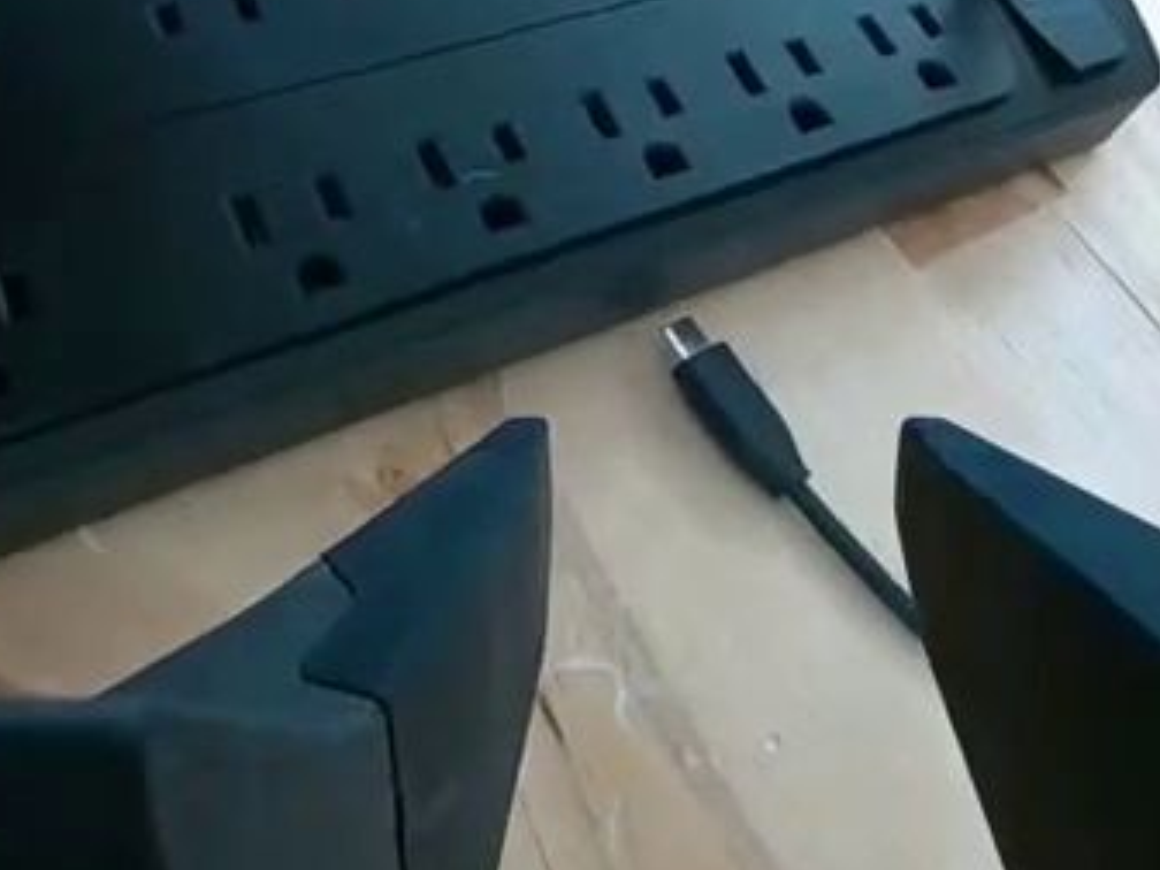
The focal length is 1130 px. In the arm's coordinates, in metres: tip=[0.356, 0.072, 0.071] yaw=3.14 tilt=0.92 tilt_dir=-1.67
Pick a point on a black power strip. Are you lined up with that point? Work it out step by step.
Black power strip: pixel (343, 139)
Spot straight below the gripper: (657, 682)
Offset right in the image ≈ -0.059 m
Offset up in the image ≈ 0.082 m
Image right, in the arm's axes = (cos(yaw), sin(yaw)) = (cos(3.14), sin(3.14)) = (-1.000, 0.002)
Image up, in the arm's axes = (-sin(yaw), cos(yaw)) = (-0.002, -1.000)
Move = offset right * image right + offset up * image up = -0.059 * (-1.000, 0.002) + 0.082 * (-0.002, -1.000) = (0.059, -0.082) m
Target = tip + move = (0.356, 0.072) + (0.059, -0.082) = (0.415, -0.010) m
Distance to move = sqrt(0.059^2 + (-0.082)^2) = 0.101 m
Lined up (within 0.02 m)? 0.101 >= 0.02, so no
